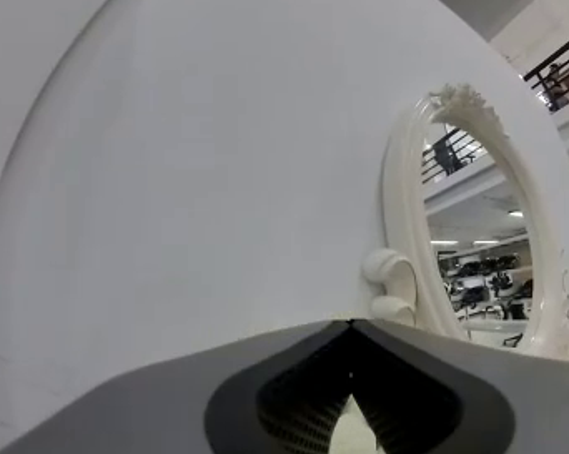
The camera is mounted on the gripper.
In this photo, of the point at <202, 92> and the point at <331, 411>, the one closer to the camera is the point at <331, 411>.
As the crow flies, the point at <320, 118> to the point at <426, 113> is 9.0 in.
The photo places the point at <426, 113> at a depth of 16.4 in.
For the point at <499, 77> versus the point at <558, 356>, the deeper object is the point at <499, 77>.
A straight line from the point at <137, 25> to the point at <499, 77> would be 52.2 in long.
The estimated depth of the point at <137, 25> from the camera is 14.5 in.
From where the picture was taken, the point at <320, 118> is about 16.0 in away.
